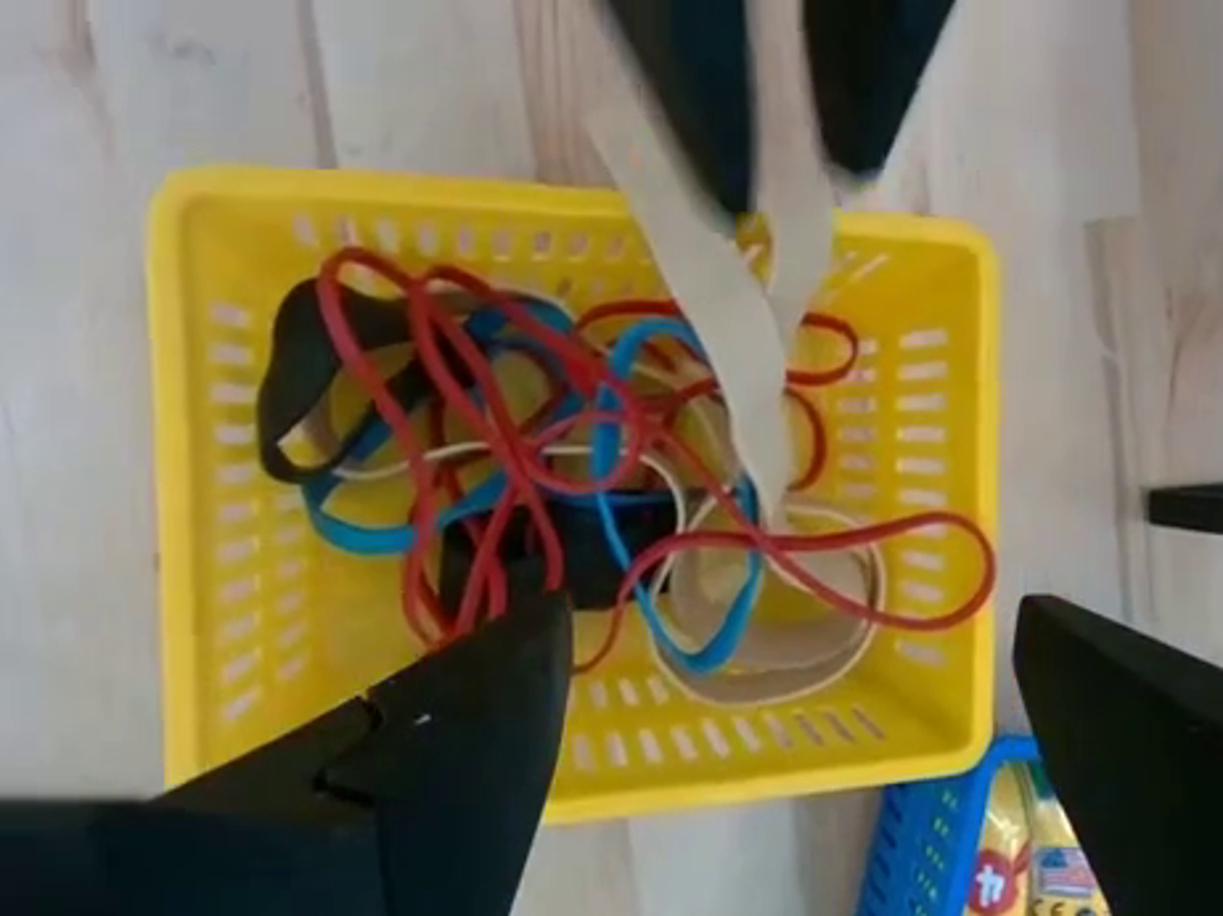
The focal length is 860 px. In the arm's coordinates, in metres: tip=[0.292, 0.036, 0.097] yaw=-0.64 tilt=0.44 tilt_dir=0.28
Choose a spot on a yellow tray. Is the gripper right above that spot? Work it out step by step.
Yellow tray: pixel (967, 504)
Going straight down, the gripper lands at: (661, 557)
Offset right in the picture ≈ 0.062 m
Offset up in the picture ≈ 0.012 m
Picture right, in the arm's axes = (cos(yaw), sin(yaw)) = (cos(-0.64), sin(-0.64)) = (0.802, -0.597)
Picture up, in the arm's axes = (-sin(yaw), cos(yaw)) = (0.597, 0.802)
Move = offset right × picture right + offset up × picture up = 0.062 × (0.802, -0.597) + 0.012 × (0.597, 0.802) = (0.057, -0.027) m
Goal = tip + move = (0.292, 0.036) + (0.057, -0.027) = (0.349, 0.009) m
Length of the move = √(0.057² + (-0.027)²) = 0.063 m
Lined up (within 0.02 m)? 0.063 ≥ 0.02, so no
